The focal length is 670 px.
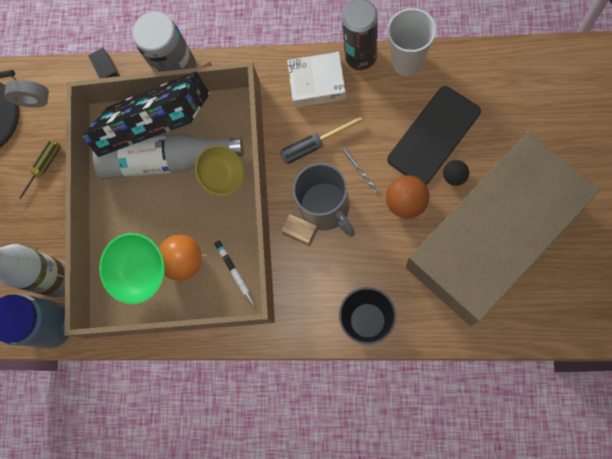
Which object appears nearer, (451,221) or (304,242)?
(451,221)

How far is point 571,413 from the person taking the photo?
1751 mm

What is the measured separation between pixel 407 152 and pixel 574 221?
0.273m

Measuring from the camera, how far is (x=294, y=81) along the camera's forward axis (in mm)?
1087

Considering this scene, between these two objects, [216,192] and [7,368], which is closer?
[216,192]

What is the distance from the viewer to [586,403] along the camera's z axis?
1753mm

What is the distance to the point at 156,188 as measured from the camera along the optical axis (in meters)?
1.097

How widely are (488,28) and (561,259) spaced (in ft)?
3.899

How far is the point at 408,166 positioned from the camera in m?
1.059

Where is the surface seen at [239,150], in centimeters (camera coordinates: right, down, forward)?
(-10.4, -12.3, 105.4)

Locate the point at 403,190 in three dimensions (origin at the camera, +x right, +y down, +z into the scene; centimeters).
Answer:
(14.4, -5.7, 99.9)

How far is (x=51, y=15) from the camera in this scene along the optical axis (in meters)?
2.153

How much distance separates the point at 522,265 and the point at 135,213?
60.2 cm

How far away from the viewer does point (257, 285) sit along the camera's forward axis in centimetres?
104.7

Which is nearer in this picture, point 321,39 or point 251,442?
point 251,442

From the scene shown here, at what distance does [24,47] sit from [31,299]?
1.447 m

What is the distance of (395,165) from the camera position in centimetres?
106.2
